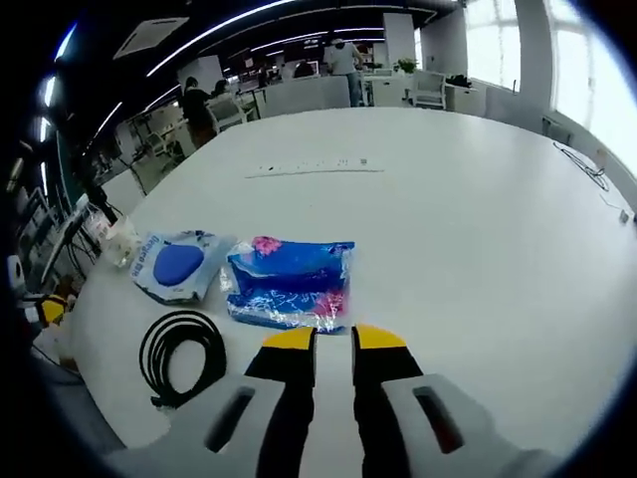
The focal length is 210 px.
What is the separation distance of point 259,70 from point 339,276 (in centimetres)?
373.0

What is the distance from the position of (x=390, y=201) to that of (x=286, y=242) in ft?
0.538

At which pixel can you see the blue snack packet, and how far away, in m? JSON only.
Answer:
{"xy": [291, 283], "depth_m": 0.205}

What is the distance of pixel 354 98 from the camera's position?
2205mm

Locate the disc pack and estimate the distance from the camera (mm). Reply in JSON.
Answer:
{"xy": [179, 264], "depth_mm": 252}

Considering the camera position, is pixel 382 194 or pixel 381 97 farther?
pixel 381 97

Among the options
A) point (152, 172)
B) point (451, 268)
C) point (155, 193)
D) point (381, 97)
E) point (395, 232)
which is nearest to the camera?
point (451, 268)

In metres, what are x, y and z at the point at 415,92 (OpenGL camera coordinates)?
(1.233, 1.991, -2.283)

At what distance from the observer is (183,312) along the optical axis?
19.7 cm

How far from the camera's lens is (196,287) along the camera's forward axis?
0.706 ft

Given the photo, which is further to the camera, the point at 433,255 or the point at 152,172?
the point at 152,172

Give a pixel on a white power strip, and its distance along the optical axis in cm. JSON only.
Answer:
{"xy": [314, 167], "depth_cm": 41.2}

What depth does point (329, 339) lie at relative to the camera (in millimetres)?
176

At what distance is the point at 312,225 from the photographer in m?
0.289

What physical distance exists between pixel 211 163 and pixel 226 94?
2.410m

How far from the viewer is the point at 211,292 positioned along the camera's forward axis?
0.227 metres

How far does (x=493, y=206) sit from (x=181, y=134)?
450.7cm

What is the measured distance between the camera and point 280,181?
0.392 metres

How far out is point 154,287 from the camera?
0.229 meters

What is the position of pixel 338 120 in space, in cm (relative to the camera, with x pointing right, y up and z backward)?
(3.9, 39.3, -66.1)
